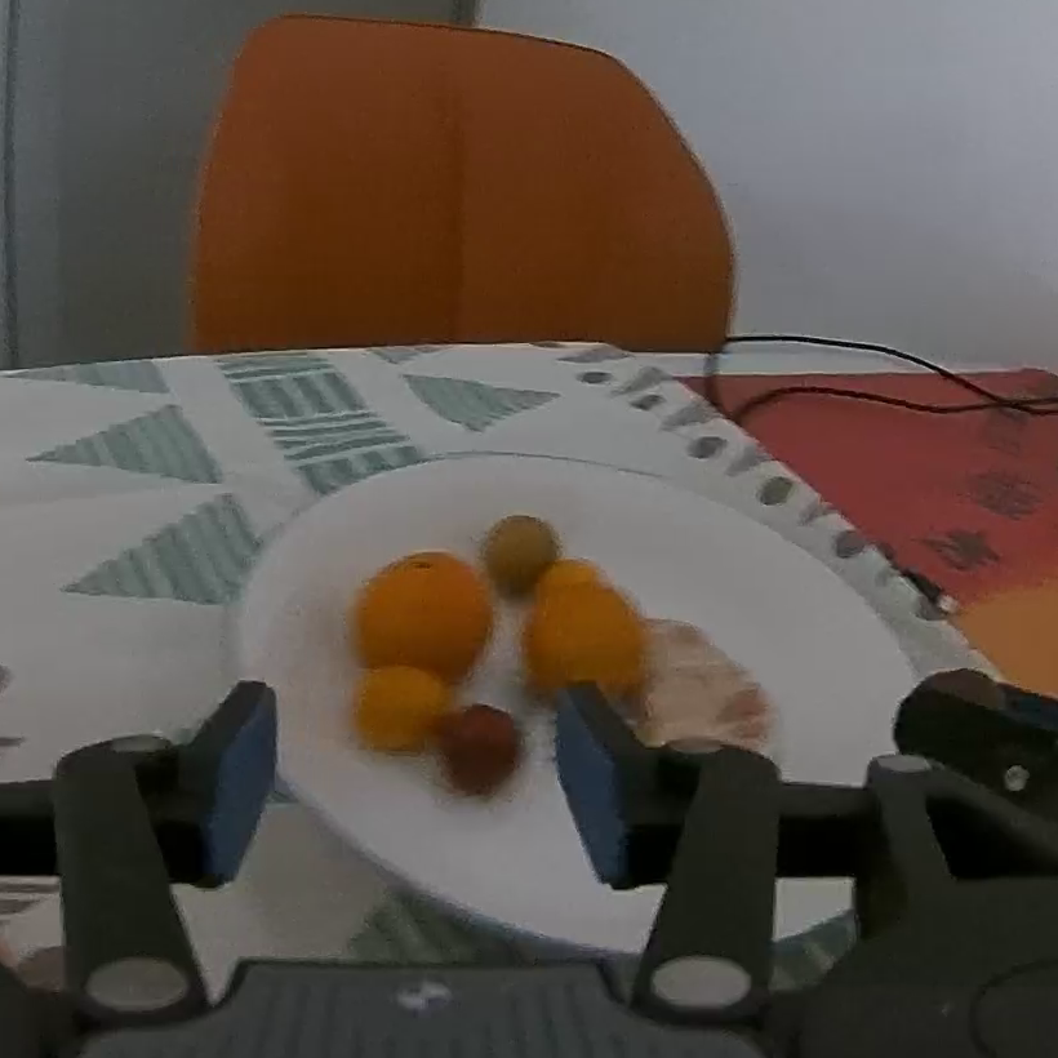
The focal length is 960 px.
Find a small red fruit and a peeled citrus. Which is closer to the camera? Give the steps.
Small red fruit: at (478, 741), depth: about 24.5 cm
Peeled citrus: at (703, 699), depth: about 27.1 cm
Depths: 24.5 < 27.1
Answer: small red fruit
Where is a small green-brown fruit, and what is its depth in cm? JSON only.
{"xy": [519, 554], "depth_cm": 31.8}
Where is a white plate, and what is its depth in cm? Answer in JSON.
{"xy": [794, 635], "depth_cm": 29.7}
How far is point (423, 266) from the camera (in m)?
0.753
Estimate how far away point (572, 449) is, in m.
0.435
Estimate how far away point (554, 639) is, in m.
0.275
